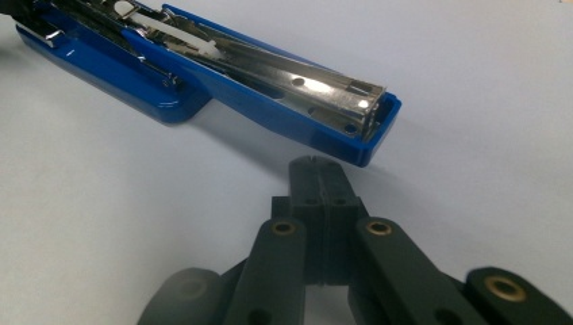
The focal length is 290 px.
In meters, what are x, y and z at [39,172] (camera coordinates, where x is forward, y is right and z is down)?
(0.124, -0.105, 0.005)

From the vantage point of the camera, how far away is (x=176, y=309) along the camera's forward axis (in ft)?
0.161

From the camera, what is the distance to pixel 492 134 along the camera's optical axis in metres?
0.129

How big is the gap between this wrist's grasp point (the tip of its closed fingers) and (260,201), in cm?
2.1

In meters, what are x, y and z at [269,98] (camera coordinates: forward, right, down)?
(0.099, -0.006, -0.021)

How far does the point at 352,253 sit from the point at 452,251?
0.052 metres

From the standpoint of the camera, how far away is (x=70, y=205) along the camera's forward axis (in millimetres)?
116

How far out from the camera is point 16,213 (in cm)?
11.5

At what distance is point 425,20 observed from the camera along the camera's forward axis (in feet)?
0.566

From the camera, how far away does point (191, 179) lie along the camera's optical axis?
0.396 ft

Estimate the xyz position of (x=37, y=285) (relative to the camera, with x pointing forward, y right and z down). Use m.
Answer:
(0.100, -0.086, 0.042)

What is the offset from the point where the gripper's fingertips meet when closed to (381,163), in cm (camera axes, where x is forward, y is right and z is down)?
(1.0, 3.1, -0.6)

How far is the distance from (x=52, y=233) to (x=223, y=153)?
7.1 cm

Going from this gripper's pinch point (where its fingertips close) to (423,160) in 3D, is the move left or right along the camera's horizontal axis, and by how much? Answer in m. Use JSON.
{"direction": "right", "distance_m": 0.049}

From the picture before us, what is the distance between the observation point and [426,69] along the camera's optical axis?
5.96 inches

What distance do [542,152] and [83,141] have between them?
201mm

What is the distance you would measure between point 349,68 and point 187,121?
0.283ft

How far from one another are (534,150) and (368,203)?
0.254 feet

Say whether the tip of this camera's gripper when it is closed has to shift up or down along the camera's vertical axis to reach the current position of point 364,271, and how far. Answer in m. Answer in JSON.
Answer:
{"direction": "down", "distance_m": 0.017}

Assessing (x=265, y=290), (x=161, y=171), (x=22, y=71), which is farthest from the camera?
(x=22, y=71)

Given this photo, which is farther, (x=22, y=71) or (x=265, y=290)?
(x=22, y=71)

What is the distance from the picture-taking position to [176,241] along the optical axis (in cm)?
10.7

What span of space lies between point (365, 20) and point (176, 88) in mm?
118

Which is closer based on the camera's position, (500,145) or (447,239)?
(447,239)

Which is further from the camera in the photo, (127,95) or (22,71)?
(22,71)

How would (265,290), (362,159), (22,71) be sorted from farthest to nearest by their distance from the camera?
(22,71) → (362,159) → (265,290)

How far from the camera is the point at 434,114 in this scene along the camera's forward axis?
0.136 m
